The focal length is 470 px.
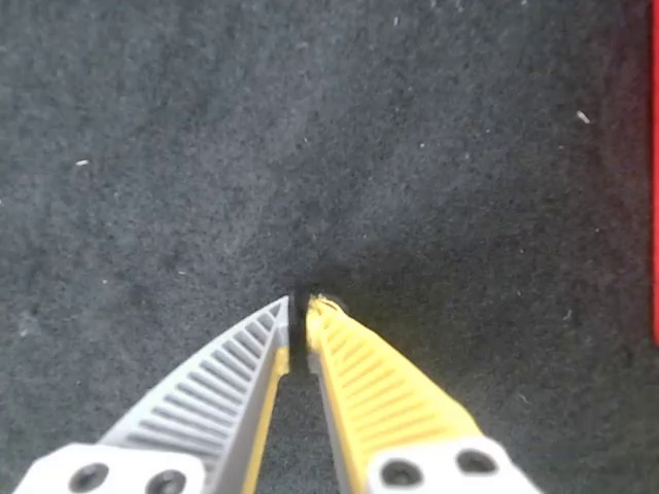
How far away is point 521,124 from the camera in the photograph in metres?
0.112

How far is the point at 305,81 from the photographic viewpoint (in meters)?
0.109

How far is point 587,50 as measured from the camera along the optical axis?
107 mm

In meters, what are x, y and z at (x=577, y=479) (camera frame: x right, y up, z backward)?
(0.082, -0.075, -0.148)

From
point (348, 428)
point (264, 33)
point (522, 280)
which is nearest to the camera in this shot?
point (348, 428)

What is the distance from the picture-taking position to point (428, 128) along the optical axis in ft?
0.369

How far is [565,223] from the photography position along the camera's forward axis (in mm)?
121

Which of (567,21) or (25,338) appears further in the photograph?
(25,338)

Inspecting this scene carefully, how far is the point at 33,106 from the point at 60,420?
0.090 m

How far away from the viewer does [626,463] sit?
0.479ft

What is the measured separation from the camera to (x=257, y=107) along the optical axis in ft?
0.363

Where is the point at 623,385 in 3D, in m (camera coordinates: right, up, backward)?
(0.089, -0.042, -0.137)

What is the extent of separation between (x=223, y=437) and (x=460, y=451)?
0.039 metres

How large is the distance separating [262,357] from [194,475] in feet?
0.113

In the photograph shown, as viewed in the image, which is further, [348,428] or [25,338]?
[25,338]

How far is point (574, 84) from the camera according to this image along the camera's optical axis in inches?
4.31

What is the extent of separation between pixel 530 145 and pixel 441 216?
0.027 metres

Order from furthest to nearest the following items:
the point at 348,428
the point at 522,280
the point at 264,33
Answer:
the point at 522,280, the point at 264,33, the point at 348,428

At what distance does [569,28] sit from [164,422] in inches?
4.65

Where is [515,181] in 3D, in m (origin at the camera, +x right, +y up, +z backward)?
(0.049, 0.015, -0.117)

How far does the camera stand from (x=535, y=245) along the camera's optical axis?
0.123 meters

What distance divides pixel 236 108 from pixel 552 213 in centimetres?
8.3

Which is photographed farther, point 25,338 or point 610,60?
point 25,338
